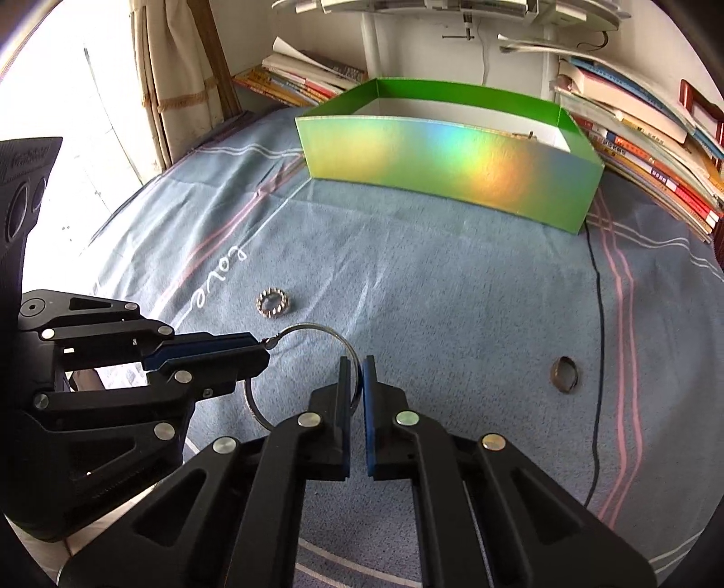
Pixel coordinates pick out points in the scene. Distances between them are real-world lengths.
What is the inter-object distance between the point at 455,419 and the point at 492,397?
2.4cm

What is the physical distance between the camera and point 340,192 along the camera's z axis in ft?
0.849

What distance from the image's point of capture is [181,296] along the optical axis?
0.662ft

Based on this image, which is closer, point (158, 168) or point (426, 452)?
point (426, 452)

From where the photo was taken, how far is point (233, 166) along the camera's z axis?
348 millimetres

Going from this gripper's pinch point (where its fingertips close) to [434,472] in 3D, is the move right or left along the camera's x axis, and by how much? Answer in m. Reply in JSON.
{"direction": "right", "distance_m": 0.018}

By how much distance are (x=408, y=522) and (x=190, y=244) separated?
29.0cm

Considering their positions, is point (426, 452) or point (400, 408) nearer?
point (426, 452)

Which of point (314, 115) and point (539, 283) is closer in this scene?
point (539, 283)

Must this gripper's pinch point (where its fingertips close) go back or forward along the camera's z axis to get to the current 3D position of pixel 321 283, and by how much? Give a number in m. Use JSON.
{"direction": "forward", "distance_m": 0.061}

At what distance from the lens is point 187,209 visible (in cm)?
29.9

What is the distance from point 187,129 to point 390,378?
24.21 inches

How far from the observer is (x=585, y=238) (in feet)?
0.601

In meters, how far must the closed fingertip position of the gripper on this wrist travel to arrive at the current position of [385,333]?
0.037

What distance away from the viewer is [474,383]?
0.134 meters

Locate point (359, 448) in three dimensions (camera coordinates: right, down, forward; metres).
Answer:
(0.001, 0.077, 0.125)

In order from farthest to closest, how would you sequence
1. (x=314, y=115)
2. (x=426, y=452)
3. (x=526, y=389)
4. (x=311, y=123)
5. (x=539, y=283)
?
(x=314, y=115) > (x=311, y=123) > (x=539, y=283) > (x=526, y=389) > (x=426, y=452)

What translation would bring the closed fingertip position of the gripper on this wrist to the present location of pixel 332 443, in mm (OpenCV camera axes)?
(-9, 8, -55)

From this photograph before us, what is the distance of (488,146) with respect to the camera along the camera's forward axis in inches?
6.79

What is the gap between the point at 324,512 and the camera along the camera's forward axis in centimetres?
10.2

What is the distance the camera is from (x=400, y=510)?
0.326 ft

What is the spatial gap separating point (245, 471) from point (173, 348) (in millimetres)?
70

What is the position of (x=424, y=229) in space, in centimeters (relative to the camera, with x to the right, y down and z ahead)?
(5.2, -5.0, 21.0)

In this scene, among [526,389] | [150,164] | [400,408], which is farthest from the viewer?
[150,164]

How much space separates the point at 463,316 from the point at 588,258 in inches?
5.25

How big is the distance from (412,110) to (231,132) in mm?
392

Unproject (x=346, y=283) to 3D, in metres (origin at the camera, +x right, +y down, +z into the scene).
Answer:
(-0.008, -0.007, 0.188)
